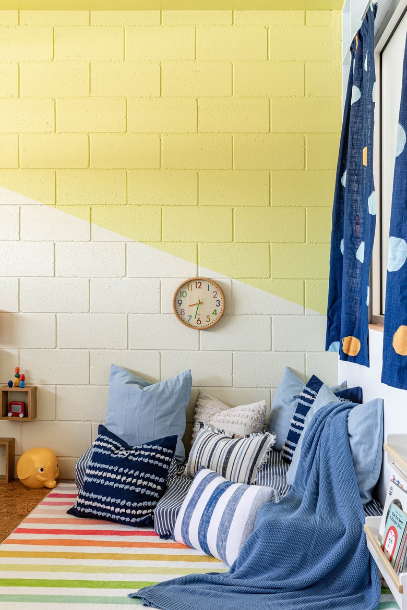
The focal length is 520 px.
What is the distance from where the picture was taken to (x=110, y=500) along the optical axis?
229 cm

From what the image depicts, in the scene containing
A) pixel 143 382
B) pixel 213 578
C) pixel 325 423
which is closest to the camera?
pixel 213 578

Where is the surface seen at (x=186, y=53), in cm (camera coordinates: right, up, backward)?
(-9, 136, -281)

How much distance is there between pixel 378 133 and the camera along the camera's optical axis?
8.24 ft

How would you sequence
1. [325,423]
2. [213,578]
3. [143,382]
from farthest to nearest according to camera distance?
[143,382], [325,423], [213,578]

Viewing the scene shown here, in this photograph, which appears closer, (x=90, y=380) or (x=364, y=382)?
(x=364, y=382)

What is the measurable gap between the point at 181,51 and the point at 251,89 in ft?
1.42

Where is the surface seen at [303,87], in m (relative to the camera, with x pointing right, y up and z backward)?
(0.54, 1.17, -2.80)

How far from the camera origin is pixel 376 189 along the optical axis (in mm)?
2508

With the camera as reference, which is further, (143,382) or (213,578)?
(143,382)

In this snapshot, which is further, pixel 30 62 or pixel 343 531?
pixel 30 62

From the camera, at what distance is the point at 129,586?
1.78 m

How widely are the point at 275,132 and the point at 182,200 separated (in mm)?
623

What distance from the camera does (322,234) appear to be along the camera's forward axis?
9.23ft

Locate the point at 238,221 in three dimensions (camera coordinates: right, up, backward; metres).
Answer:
(0.19, 0.45, -2.82)

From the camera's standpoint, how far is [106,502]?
2299 millimetres

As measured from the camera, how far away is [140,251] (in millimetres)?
2842

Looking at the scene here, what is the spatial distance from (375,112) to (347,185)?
467mm

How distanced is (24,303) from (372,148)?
6.37 ft

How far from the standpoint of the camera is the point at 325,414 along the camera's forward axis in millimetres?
2133

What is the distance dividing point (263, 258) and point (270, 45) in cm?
115

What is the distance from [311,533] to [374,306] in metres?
1.17

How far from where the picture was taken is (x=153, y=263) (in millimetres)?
2842
